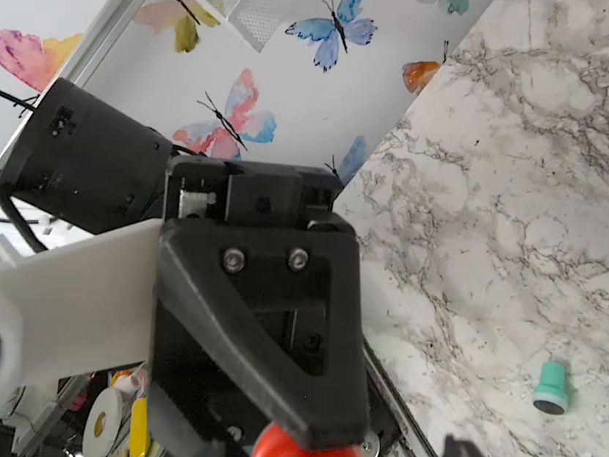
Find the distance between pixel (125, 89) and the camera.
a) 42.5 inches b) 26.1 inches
b
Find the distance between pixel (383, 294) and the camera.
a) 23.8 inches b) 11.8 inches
a
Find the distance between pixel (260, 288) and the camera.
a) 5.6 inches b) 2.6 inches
a
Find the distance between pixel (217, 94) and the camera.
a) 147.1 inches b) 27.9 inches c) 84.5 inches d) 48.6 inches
b
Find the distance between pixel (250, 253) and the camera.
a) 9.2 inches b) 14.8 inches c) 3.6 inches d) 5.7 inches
d
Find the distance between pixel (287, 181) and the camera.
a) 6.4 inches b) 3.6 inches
a
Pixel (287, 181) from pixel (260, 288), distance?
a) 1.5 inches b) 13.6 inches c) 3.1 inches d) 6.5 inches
a
